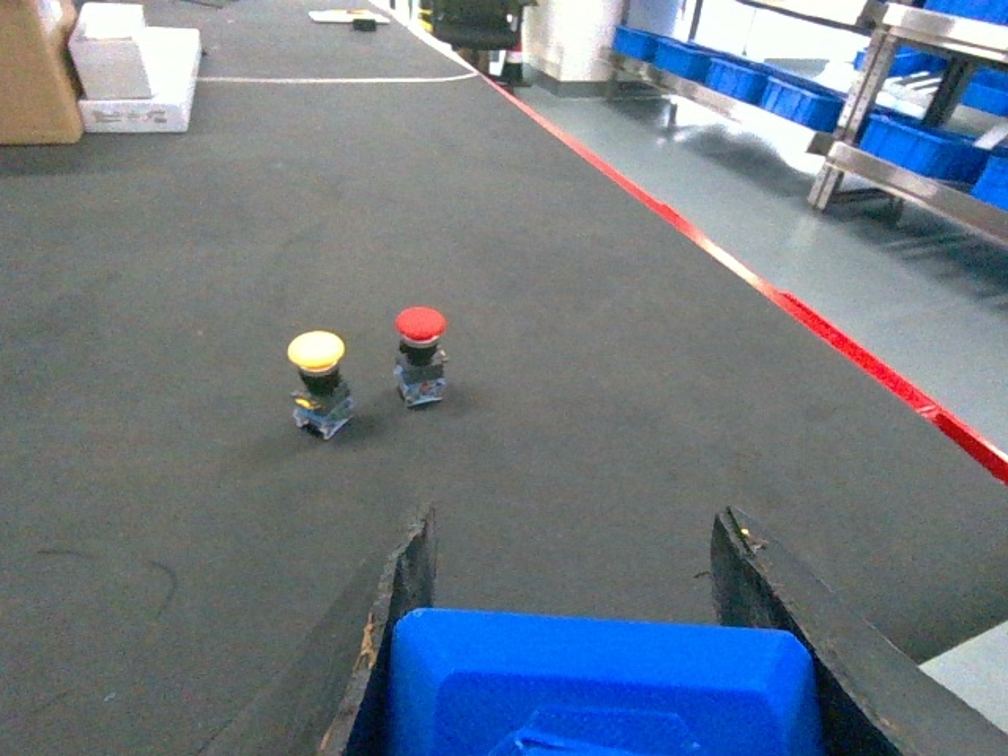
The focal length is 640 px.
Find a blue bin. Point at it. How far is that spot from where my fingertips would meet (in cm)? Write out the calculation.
Where the fingertips would meet: pixel (574, 538), depth: about 10.0 cm
Blue bin: pixel (484, 684), depth: about 6.3 cm
Forward = object depth - fingertip depth = 6.3 - 10.0 = -3.7 cm
Right of the fingertips: about -1.2 cm
Down from the fingertips: about 0.6 cm
Distance = sqrt(forward^2 + right^2 + down^2) = sqrt((-3.7)^2 + (-1.2)^2 + 0.6^2) = 3.9 cm
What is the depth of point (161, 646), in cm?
36.1
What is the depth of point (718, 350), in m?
0.662
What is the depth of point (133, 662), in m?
0.352
